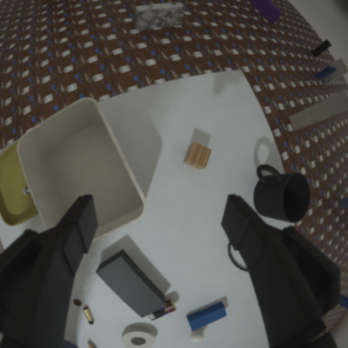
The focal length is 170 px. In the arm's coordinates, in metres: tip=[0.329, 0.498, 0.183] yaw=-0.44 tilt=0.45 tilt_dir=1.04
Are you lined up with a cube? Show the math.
Cube: at (197, 156)
Going straight down, the gripper lands at: (149, 196)
Offset right in the picture ≈ 0.070 m
Offset up in the picture ≈ 0.060 m
Picture right, in the arm's axes = (cos(yaw), sin(yaw)) = (cos(-0.44), sin(-0.44)) = (0.905, -0.426)
Picture up, in the arm's axes = (-sin(yaw), cos(yaw)) = (0.426, 0.905)
Move = offset right × picture right + offset up × picture up = 0.070 × (0.905, -0.426) + 0.060 × (0.426, 0.905) = (0.089, 0.024) m
New position = tip + move = (0.329, 0.498) + (0.089, 0.024) = (0.418, 0.522) m
Distance to move = √(0.089² + 0.024²) = 0.092 m
Lined up (within 0.02 m)? 0.092 ≥ 0.02, so no
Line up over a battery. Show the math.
Battery: at (163, 310)
Going straight down, the gripper lands at: (149, 196)
Offset right in the picture ≈ 0.025 m
Offset up in the picture ≈ -0.205 m
Picture right, in the arm's axes = (cos(yaw), sin(yaw)) = (cos(-0.44), sin(-0.44)) = (0.905, -0.426)
Picture up, in the arm's axes = (-sin(yaw), cos(yaw)) = (0.426, 0.905)
Move = offset right × picture right + offset up × picture up = 0.025 × (0.905, -0.426) + (-0.205) × (0.426, 0.905) = (-0.065, -0.196) m
New position = tip + move = (0.329, 0.498) + (-0.065, -0.196) = (0.264, 0.302) m
Distance to move = √((-0.065)² + (-0.196)²) = 0.206 m
Lined up before moving (within 0.02 m)? 0.206 ≥ 0.02, so no
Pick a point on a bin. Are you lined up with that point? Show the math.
Bin: at (80, 168)
Going straight down, the gripper lands at: (149, 196)
Offset right in the picture ≈ -0.113 m
Offset up in the picture ≈ 0.043 m
Picture right, in the arm's axes = (cos(yaw), sin(yaw)) = (cos(-0.44), sin(-0.44)) = (0.905, -0.426)
Picture up, in the arm's axes = (-sin(yaw), cos(yaw)) = (0.426, 0.905)
Move = offset right × picture right + offset up × picture up = -0.113 × (0.905, -0.426) + 0.043 × (0.426, 0.905) = (-0.084, 0.087) m
New position = tip + move = (0.329, 0.498) + (-0.084, 0.087) = (0.245, 0.585) m
Distance to move = √((-0.084)² + 0.087²) = 0.121 m
Lined up (within 0.02 m)? 0.121 ≥ 0.02, so no
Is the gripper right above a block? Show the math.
Block: at (131, 284)
Going straight down, the gripper lands at: (149, 196)
Offset right in the picture ≈ -0.028 m
Offset up in the picture ≈ -0.139 m
Picture right, in the arm's axes = (cos(yaw), sin(yaw)) = (cos(-0.44), sin(-0.44)) = (0.905, -0.426)
Picture up, in the arm's axes = (-sin(yaw), cos(yaw)) = (0.426, 0.905)
Move = offset right × picture right + offset up × picture up = -0.028 × (0.905, -0.426) + (-0.139) × (0.426, 0.905) = (-0.085, -0.114) m
New position = tip + move = (0.329, 0.498) + (-0.085, -0.114) = (0.244, 0.384) m
Distance to move = √((-0.085)² + (-0.114)²) = 0.142 m
Lined up (within 0.02 m)? 0.142 ≥ 0.02, so no
